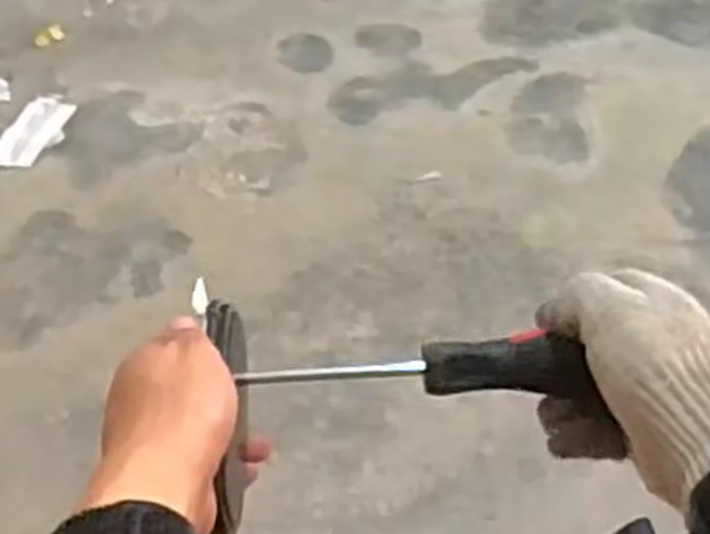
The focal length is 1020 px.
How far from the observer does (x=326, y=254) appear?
1.367 metres

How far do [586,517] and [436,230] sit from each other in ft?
1.588

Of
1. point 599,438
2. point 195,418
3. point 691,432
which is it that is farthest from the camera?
point 599,438

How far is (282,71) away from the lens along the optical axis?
1.647m

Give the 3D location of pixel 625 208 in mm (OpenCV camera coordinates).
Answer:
(378, -81, 1405)

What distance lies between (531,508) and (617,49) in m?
0.871

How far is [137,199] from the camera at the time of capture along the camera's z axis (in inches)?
57.19

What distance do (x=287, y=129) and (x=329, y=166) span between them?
10.0 cm

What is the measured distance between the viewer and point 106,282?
1.339m

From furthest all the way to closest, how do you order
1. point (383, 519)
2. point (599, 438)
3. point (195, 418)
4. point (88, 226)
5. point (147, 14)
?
point (147, 14) → point (88, 226) → point (383, 519) → point (599, 438) → point (195, 418)

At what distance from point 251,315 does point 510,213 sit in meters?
0.387

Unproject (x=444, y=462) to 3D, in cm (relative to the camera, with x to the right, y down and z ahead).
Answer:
(10.1, 21.8, 113.5)

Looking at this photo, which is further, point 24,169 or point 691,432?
point 24,169

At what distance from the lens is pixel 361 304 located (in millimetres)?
1298

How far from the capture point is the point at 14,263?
1386mm

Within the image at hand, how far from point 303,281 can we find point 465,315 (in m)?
0.217

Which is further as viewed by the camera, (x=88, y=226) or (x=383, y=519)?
(x=88, y=226)

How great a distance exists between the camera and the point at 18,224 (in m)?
1.434

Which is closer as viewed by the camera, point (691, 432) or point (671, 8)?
point (691, 432)

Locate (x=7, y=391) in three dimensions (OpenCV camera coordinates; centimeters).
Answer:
(-38.2, 13.8, 116.4)

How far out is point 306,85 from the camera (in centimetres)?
161.5

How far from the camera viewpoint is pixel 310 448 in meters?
1.171

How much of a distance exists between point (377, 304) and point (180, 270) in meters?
0.263
